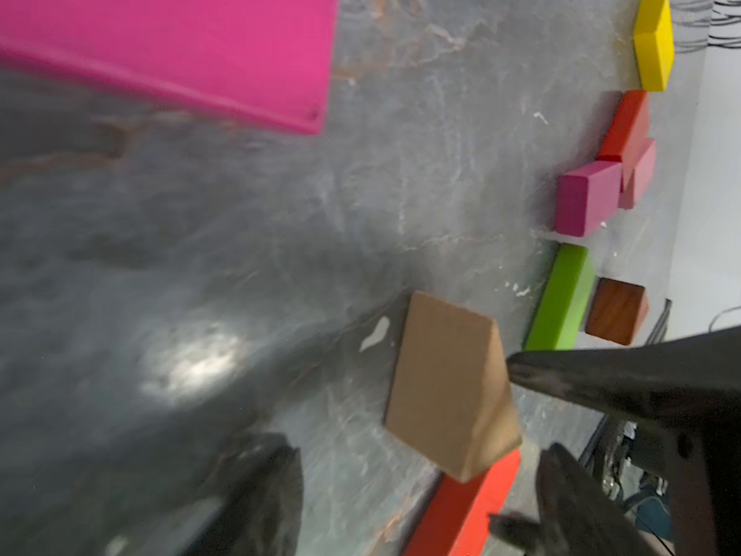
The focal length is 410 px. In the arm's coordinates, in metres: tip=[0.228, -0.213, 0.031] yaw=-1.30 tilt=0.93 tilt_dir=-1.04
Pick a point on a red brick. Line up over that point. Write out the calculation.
Red brick: pixel (460, 519)
Where the gripper would land: (346, 417)
Offset right in the image ≈ 0.038 m
Offset up in the image ≈ -0.057 m
Image right, in the arm's axes = (cos(yaw), sin(yaw)) = (cos(-1.30), sin(-1.30)) = (0.267, -0.964)
Image up, in the arm's axes = (-sin(yaw), cos(yaw)) = (0.964, 0.267)
Move = offset right * image right + offset up * image up = 0.038 * (0.267, -0.964) + (-0.057) * (0.964, 0.267) = (-0.045, -0.052) m
New position = tip + move = (0.228, -0.213) + (-0.045, -0.052) = (0.183, -0.265) m
Length of the move = sqrt((-0.045)^2 + (-0.052)^2) = 0.069 m
Lined up to begin with (within 0.02 m)? 0.069 >= 0.02, so no
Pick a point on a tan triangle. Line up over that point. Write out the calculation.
Tan triangle: pixel (445, 399)
Where the gripper would land: (346, 417)
Offset right in the image ≈ 0.019 m
Offset up in the image ≈ 0.003 m
Image right, in the arm's axes = (cos(yaw), sin(yaw)) = (cos(-1.30), sin(-1.30)) = (0.267, -0.964)
Image up, in the arm's axes = (-sin(yaw), cos(yaw)) = (0.964, 0.267)
Move = offset right * image right + offset up * image up = 0.019 * (0.267, -0.964) + 0.003 * (0.964, 0.267) = (0.008, -0.018) m
New position = tip + move = (0.228, -0.213) + (0.008, -0.018) = (0.236, -0.231) m
Length of the move = sqrt(0.008^2 + (-0.018)^2) = 0.01970 m
Lined up to begin with (within 0.02 m)? 0.01970 < 0.02, so yes
